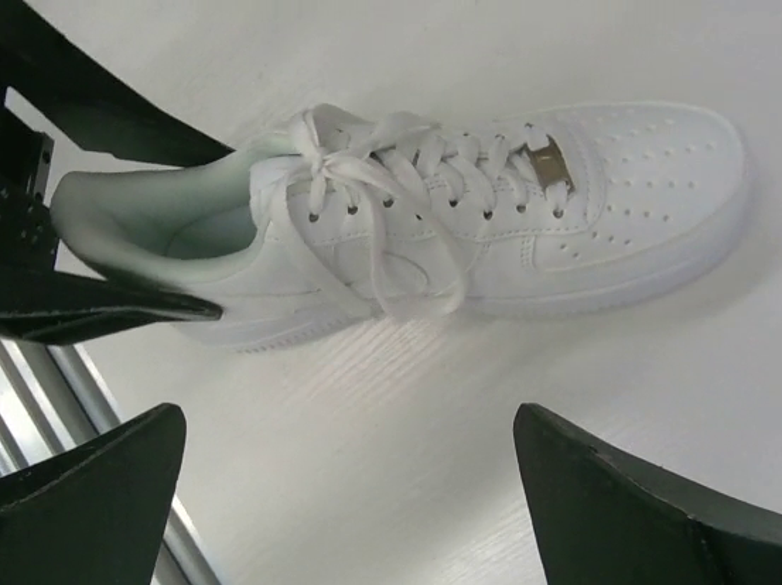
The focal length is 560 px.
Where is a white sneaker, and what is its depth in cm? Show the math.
Position in the image: (348, 219)
Opposite edges: (77, 253), (745, 173)
Size in the image = √((745 - 77)² + (253 - 173)²) = 673 px
Actual size ≈ 27.6 cm
Depth = focal length · actual size / size in the image = 560 · 27.6 / 673 = 23.0 cm
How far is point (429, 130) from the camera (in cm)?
23.6
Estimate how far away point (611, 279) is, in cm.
24.7
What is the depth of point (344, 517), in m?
0.313
